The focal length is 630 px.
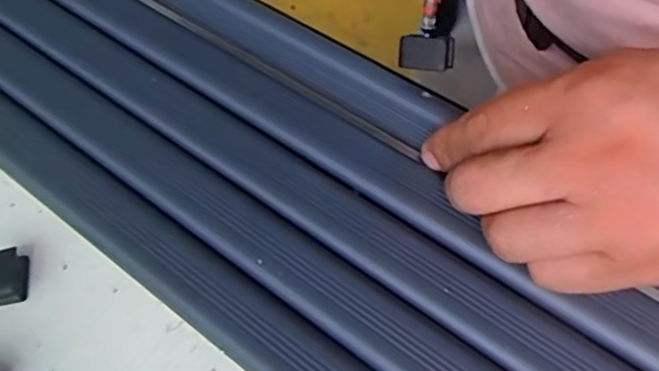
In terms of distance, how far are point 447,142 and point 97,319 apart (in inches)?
6.34

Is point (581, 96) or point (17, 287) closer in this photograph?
point (581, 96)

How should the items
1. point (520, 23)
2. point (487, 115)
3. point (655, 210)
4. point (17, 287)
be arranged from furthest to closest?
point (520, 23) > point (17, 287) > point (487, 115) > point (655, 210)

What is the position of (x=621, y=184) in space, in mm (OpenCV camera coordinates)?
(94, 0, 202)

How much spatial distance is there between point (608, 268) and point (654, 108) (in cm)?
5.5

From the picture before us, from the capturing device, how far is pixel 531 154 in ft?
0.701

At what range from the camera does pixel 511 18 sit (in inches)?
13.76

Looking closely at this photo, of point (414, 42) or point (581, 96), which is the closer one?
point (581, 96)

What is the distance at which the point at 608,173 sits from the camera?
0.203 m

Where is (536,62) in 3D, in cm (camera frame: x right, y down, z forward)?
(11.1, -6.6, 33.9)

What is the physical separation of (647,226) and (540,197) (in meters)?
0.034

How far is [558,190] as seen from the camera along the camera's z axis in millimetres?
209

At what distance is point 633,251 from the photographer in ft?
0.679

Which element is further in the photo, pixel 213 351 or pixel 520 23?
pixel 520 23

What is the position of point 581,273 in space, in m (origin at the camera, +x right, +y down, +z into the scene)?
(0.087, 0.031, 0.217)

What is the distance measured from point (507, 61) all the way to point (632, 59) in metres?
0.160

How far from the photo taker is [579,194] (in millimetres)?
207

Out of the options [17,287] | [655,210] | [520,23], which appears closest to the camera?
[655,210]

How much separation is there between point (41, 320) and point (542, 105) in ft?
0.705

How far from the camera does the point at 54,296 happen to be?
267 millimetres

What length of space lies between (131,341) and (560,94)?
0.621 ft

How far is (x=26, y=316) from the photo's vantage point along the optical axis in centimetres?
26.2

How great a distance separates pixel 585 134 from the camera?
207mm
